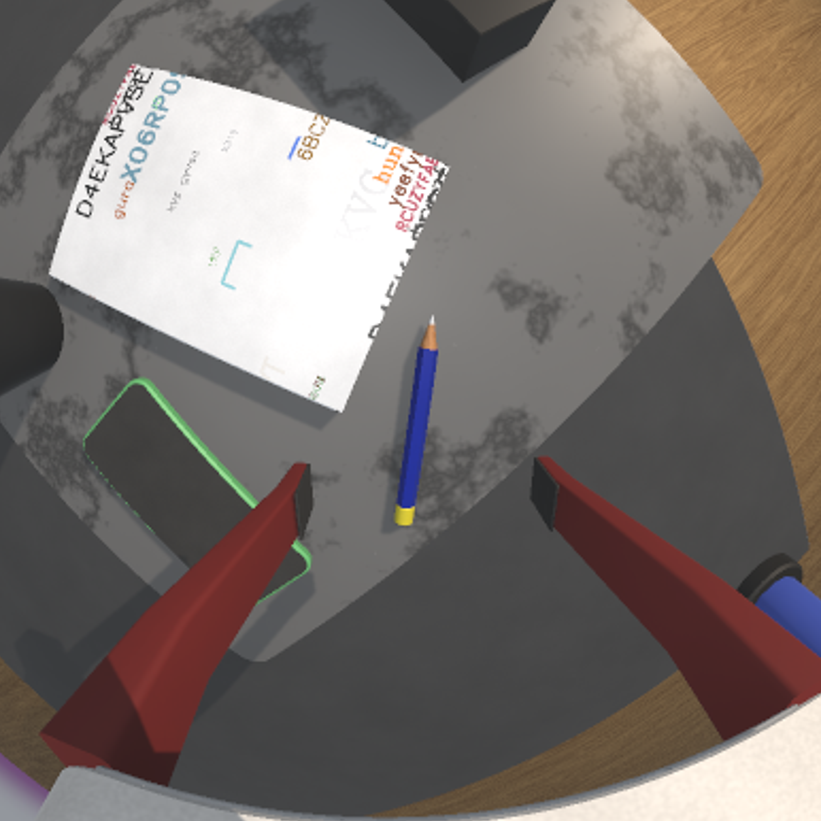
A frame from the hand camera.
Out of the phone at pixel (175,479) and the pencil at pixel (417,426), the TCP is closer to the pencil.
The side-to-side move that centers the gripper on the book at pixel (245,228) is 8.4 centimetres to the left.
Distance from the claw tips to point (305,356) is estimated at 10.3 centimetres.
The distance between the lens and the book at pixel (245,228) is 21.0 centimetres.
